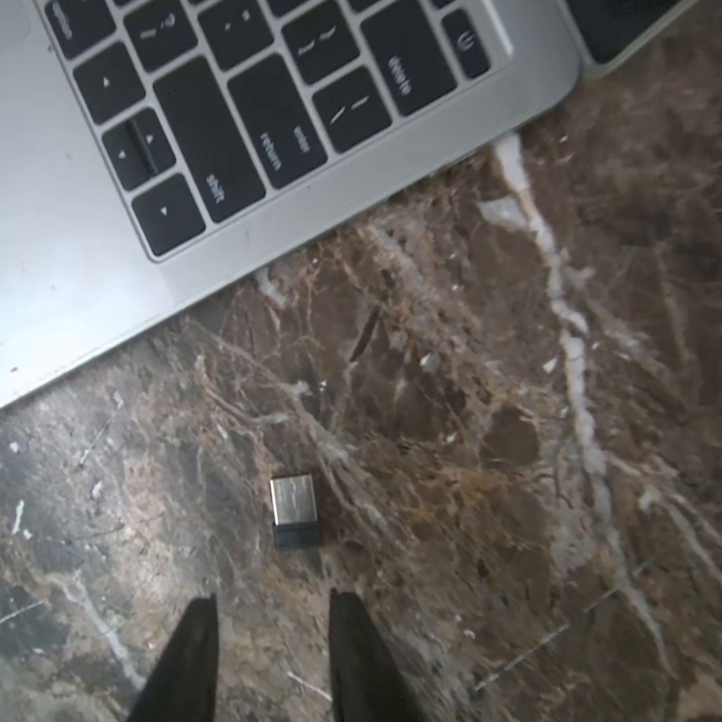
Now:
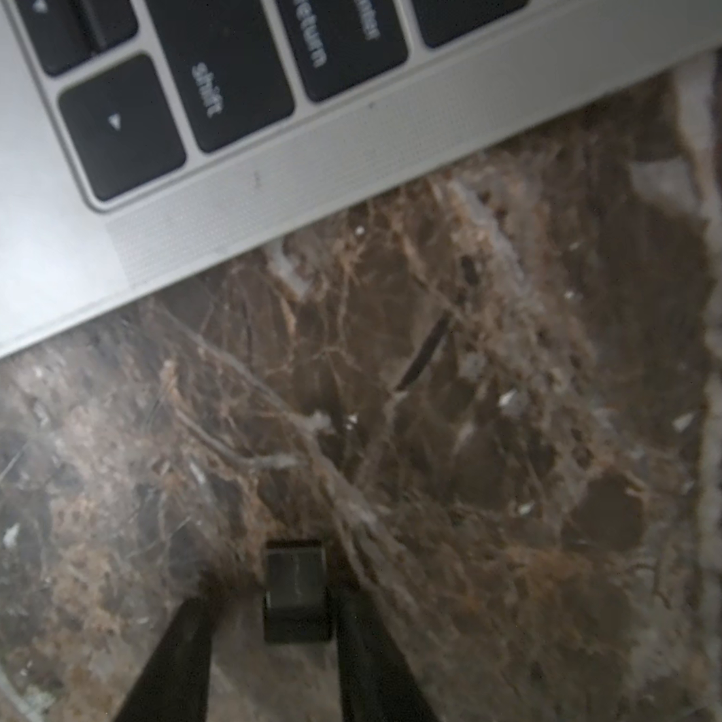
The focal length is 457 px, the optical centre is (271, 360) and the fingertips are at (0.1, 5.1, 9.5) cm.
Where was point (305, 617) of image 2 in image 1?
[303, 527]
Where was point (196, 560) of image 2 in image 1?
[224, 497]
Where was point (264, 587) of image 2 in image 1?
[273, 512]
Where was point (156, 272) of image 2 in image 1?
[190, 294]
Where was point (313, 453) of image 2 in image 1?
[299, 410]
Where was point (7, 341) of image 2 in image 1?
[101, 345]
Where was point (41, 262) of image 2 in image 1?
[122, 294]
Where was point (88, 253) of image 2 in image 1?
[150, 287]
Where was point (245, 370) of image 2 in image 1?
[250, 356]
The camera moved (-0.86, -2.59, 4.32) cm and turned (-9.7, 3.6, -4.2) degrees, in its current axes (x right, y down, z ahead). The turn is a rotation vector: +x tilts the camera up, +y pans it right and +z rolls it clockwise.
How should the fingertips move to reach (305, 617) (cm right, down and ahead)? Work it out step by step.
Same point in image 1: (303, 527)
Lens distortion: small
Without the rotation = (303, 527) rotated by (9.7, -3.6, 4.2) degrees = (264, 444)
Shift in y = 444 - 617 = -173 px
Pixels from centre = 444 - 360 = 84 px
Depth = (focal length * move down - pixels from centre * move ahead) / shift = (457 * (-2.59) - 84 * 4.32) / (-173) = (-1183.63 - 362.88) / (-173) = -1546.51 / (-173) = 8.9 cm
Right of the camera: about 0.7 cm
Down from the camera: about 4.7 cm
Offset = (right, down, depth) - fingertips = (0.7, 4.7, 8.9) - (0.1, 5.1, 9.5) = (0.6, -0.4, -0.6) cm
Between the fingers? yes
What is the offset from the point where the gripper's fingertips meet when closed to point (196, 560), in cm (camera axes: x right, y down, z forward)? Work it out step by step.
Same point in image 1: (224, 497)
Lens distortion: small
Without the rotation = (224, 497) rotated by (9.7, -3.6, 4.2) degrees = (190, 412)
Shift in y = 412 - 560 = -148 px
Pixels from centre = 412 - 360 = 52 px
Depth = (focal length * move down - pixels from centre * move ahead) / shift = (457 * (-2.59) - 52 * 4.32) / (-148) = (-1183.63 - 224.64) / (-148) = -1408.27 / (-148) = 9.5 cm
Right of the camera: about -1.6 cm
Down from the camera: about 3.9 cm
Offset = (right, down, depth) - fingertips = (-1.6, 3.9, 9.5) - (0.1, 5.1, 9.5) = (-1.7, -1.2, 0.0) cm
Between the fingers? maybe
